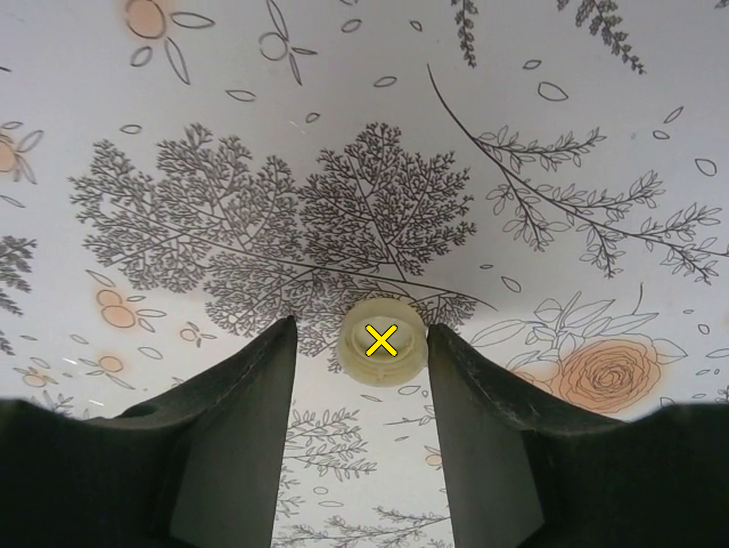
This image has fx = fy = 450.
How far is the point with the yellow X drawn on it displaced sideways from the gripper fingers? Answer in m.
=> 0.007m right or so.
